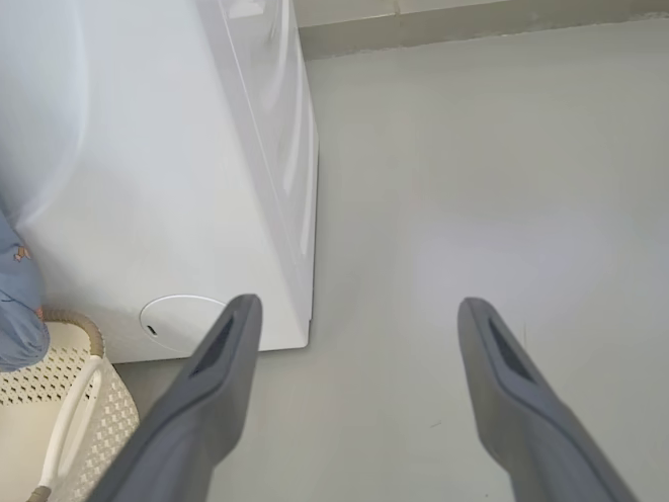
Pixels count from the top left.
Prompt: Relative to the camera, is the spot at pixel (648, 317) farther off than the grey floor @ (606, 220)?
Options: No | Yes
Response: No

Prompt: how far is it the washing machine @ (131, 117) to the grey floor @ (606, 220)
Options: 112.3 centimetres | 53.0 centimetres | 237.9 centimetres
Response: 53.0 centimetres

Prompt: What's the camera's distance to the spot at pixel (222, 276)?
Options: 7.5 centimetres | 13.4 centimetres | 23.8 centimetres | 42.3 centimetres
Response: 42.3 centimetres

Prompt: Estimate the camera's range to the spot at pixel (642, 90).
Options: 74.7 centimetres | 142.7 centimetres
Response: 74.7 centimetres

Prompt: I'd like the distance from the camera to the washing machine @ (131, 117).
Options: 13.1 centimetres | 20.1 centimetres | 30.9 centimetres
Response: 30.9 centimetres

